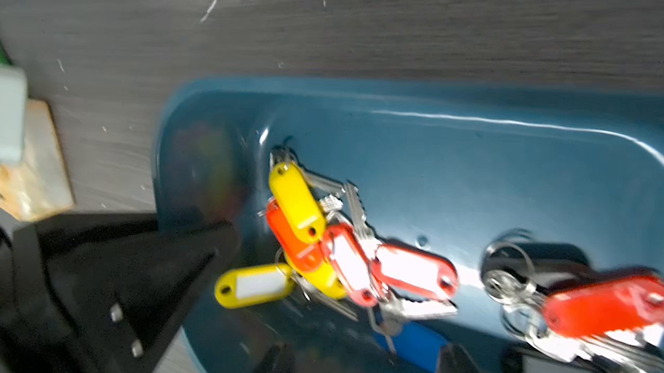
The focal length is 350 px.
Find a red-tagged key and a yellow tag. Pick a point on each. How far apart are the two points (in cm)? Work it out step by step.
Red-tagged key: pixel (409, 269), depth: about 19.0 cm
Yellow tag: pixel (290, 188), depth: about 20.5 cm
Offset across the image: about 7.8 cm
Depth offset = 20.5 - 19.0 = 1.5 cm
Total distance = sqrt(offset across the image^2 + depth offset^2) = sqrt(7.8^2 + 1.5^2) = 7.9 cm
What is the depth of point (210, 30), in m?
0.23
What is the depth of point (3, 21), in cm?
33.7
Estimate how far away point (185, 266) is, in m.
0.18
